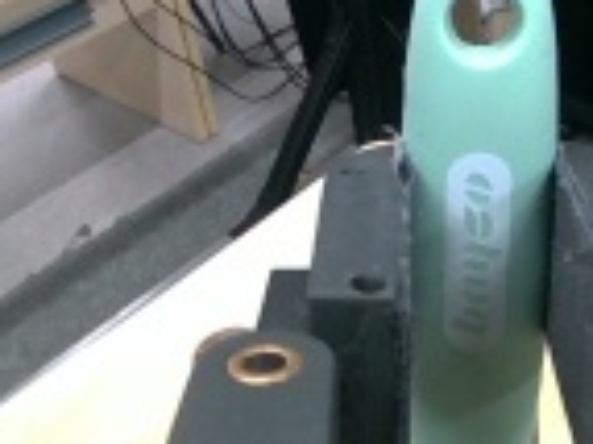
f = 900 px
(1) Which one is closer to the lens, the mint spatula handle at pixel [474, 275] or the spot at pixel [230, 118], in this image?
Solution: mint spatula handle at pixel [474, 275]
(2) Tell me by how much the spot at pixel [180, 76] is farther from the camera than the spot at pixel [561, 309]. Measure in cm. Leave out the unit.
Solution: 182
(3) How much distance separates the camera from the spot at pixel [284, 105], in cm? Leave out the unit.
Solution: 205
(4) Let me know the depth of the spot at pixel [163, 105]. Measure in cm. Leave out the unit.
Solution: 201
